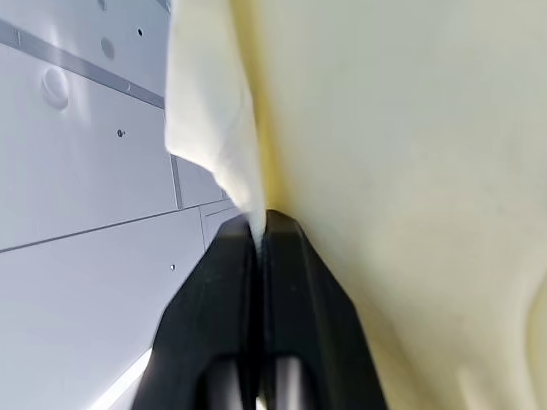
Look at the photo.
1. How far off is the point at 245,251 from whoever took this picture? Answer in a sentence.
The camera is 68 mm from the point at 245,251.
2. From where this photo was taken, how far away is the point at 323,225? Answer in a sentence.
The depth is 89 mm.
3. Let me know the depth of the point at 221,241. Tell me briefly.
Depth: 69 mm.
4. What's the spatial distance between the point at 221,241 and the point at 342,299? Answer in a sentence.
It comes to 30 mm.
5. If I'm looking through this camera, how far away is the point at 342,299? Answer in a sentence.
I'd say 65 mm.
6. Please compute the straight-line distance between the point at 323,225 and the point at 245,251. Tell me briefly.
Around 30 mm.
